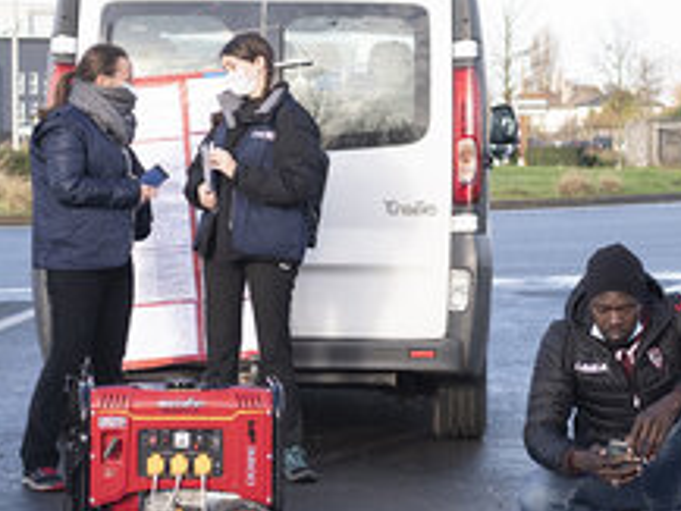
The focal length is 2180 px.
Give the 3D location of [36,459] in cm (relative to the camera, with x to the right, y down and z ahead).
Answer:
(-146, 98, 1043)

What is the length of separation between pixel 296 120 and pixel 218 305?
1.03 metres

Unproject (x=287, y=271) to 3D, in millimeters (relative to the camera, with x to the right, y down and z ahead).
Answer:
(-261, 77, 10677)

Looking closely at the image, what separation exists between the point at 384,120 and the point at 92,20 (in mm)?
1621

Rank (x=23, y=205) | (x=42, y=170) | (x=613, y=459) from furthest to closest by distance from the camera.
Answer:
(x=23, y=205)
(x=42, y=170)
(x=613, y=459)

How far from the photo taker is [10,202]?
150 ft

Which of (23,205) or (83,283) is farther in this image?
(23,205)

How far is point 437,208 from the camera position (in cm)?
1161

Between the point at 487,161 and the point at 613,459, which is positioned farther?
the point at 487,161

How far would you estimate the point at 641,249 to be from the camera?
3140cm

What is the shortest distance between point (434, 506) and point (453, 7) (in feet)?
9.58

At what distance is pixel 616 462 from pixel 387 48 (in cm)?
445

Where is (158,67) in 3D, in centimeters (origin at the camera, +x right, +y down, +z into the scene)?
(-97, -100, 1161)

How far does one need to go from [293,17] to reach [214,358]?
1.97 meters

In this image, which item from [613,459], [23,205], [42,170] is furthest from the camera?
[23,205]

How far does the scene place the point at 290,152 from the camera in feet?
34.2

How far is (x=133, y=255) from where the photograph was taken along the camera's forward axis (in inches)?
445

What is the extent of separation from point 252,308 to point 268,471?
2401mm

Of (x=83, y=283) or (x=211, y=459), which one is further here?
(x=83, y=283)

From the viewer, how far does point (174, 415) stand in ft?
27.7

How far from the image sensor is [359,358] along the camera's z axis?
38.0 ft

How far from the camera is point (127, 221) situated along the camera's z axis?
10.4m

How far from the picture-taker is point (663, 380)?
8.00m
